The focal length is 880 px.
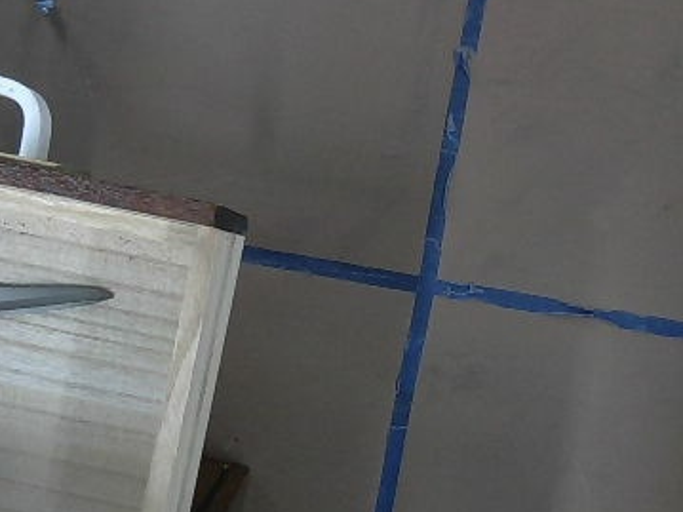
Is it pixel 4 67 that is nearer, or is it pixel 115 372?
pixel 115 372

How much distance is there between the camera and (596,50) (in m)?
0.497

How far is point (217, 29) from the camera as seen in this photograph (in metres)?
0.507

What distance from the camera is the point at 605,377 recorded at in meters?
0.504

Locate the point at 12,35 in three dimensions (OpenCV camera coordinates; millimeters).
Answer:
(-192, -129, 512)

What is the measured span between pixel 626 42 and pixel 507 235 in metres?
0.126

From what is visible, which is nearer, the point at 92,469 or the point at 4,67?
the point at 92,469

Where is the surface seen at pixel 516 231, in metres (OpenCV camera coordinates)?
(0.100, -0.014, 0.503)

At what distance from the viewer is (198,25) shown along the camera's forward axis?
0.507m

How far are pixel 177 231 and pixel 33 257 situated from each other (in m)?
0.092

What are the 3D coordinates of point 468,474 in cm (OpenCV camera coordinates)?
(7.4, 12.7, 50.9)

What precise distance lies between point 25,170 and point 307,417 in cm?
24.3

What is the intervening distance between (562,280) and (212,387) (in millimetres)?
220

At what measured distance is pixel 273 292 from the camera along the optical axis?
0.511 metres

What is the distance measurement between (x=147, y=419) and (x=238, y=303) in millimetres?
136

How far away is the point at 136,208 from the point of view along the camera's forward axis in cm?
32.5

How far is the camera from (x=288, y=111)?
19.94 inches

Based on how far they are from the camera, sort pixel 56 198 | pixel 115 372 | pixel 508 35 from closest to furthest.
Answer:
1. pixel 56 198
2. pixel 115 372
3. pixel 508 35

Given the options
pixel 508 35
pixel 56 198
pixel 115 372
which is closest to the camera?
pixel 56 198

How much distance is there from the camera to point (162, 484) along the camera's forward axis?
1.148 feet

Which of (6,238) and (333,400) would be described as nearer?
(6,238)

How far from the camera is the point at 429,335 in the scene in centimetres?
50.8

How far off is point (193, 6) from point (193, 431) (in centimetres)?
25.7
